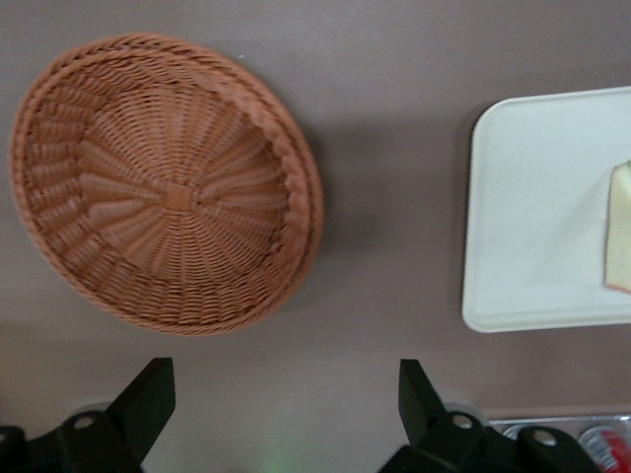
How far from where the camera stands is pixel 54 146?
361 mm

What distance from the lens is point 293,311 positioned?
0.467 meters

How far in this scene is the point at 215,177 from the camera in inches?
15.23

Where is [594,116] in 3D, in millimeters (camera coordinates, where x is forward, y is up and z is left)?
(362, 119, -263)

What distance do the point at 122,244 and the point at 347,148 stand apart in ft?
0.878

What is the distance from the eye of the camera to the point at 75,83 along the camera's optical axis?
32.7 centimetres

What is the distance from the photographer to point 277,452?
22.67 inches

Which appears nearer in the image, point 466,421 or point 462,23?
point 466,421

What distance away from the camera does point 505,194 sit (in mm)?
396

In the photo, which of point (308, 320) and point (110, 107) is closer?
point (110, 107)

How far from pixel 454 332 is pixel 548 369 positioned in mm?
143

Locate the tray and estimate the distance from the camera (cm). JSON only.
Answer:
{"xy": [532, 207], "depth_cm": 40.1}

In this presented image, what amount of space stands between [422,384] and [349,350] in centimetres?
37.7

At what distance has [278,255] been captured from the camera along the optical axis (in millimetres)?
405

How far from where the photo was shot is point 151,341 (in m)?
0.494

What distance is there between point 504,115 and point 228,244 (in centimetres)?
30.7

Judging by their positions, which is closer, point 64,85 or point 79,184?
point 64,85

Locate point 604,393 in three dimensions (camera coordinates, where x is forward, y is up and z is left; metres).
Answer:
(0.508, -0.203, -0.382)
